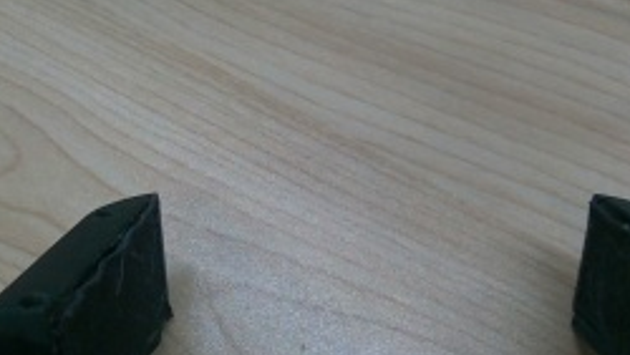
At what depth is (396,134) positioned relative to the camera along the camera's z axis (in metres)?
0.12

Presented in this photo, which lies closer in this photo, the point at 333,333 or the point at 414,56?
the point at 333,333

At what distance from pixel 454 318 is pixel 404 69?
60 mm

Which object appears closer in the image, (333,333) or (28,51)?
(333,333)

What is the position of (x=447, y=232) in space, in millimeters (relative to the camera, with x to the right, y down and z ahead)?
(26, 11, 109)

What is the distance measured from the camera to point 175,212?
0.11 m

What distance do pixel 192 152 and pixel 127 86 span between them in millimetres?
25

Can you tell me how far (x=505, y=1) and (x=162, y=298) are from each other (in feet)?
0.36

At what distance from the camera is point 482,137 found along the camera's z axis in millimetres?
120

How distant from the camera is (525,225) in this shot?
0.359 feet

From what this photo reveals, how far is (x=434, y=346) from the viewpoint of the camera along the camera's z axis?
9.8cm

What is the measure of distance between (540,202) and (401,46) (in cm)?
5.0

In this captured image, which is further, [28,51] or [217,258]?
[28,51]

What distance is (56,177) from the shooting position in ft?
0.39

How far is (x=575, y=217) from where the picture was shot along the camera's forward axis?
110 mm

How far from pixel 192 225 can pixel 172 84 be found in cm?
3.8

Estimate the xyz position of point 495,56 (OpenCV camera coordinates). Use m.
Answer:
(0.044, -0.029, 0.132)

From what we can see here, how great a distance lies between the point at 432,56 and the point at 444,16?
0.01 meters

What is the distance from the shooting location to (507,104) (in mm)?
125

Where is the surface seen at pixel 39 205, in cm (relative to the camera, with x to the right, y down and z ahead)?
(-5.7, 0.6, 11.4)

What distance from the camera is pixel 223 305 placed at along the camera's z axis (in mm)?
103
